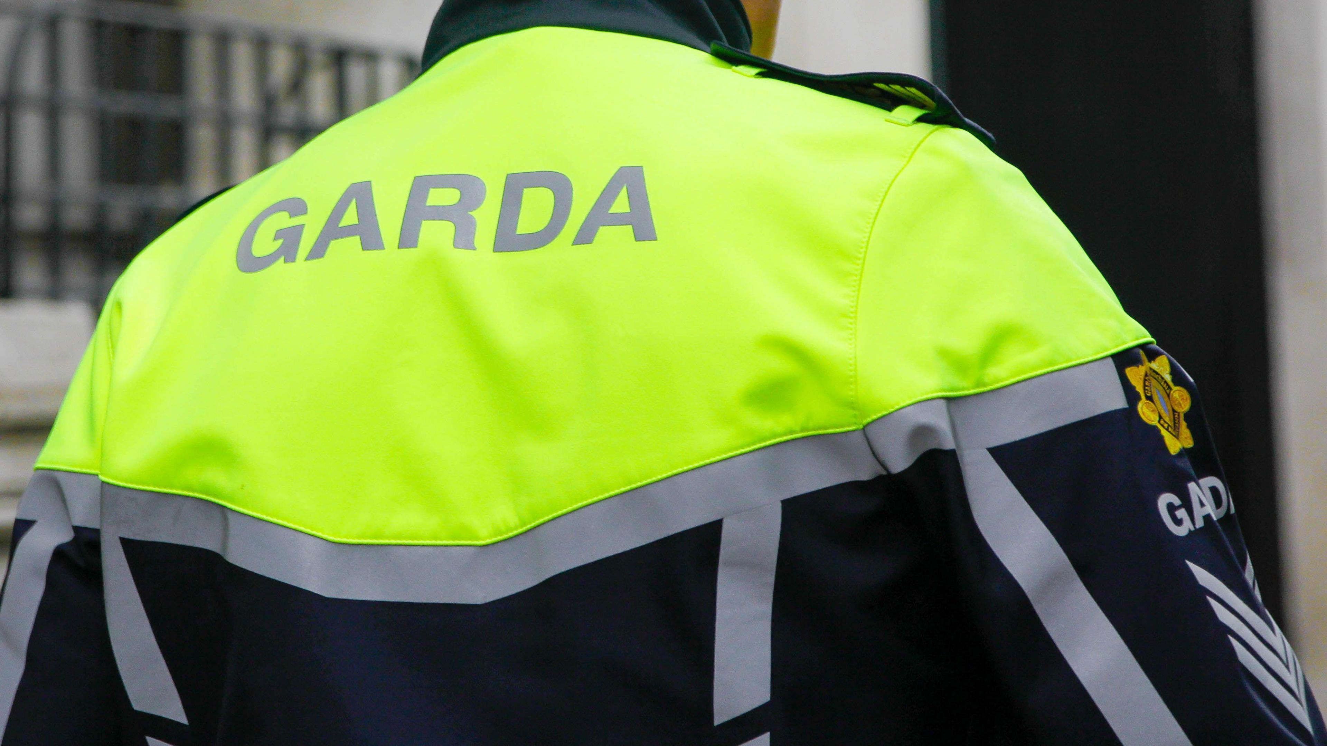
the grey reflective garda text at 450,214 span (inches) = 8.7
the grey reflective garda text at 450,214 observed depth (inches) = 38.2
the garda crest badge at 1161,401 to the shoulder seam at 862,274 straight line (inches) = 6.5
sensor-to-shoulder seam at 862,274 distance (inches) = 35.1
